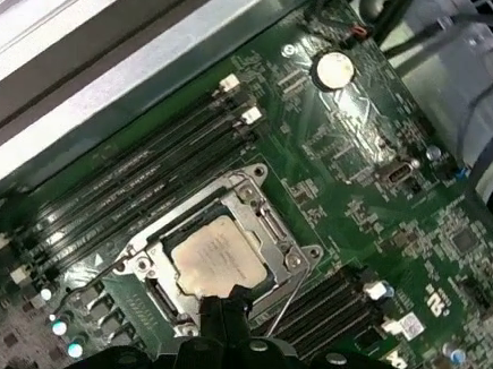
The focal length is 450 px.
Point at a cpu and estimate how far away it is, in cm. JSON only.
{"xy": [220, 258], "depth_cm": 24.8}
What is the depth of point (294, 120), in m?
0.256
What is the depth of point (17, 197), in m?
0.254
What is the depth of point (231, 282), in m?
0.248
